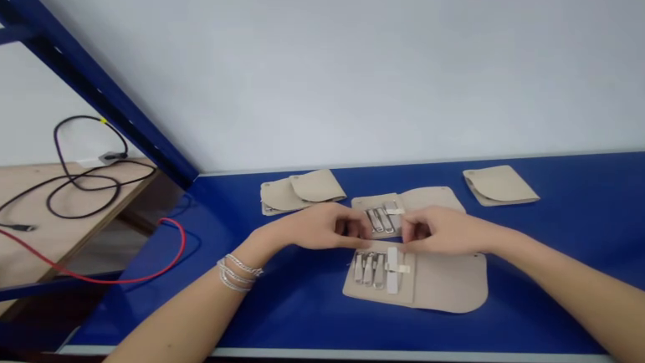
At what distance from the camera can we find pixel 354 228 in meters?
0.35

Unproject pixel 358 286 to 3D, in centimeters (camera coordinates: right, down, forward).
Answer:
(4.1, 16.1, 28.0)

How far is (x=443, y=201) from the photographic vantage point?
1.249ft

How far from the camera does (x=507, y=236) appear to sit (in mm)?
234

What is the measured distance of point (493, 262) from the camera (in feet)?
0.91

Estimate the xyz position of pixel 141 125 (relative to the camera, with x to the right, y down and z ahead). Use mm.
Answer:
(-279, -109, 472)

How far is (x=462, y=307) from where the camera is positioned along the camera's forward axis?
0.790ft

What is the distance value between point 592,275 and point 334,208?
25.8 cm

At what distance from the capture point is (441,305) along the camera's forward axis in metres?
0.24

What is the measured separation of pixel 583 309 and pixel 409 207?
0.775ft

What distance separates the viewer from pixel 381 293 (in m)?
0.27

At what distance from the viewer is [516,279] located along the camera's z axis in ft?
0.84

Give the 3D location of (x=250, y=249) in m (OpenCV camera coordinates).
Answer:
(-0.077, 0.098, 0.280)

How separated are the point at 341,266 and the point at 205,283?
6.02 inches

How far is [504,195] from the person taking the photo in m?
0.36
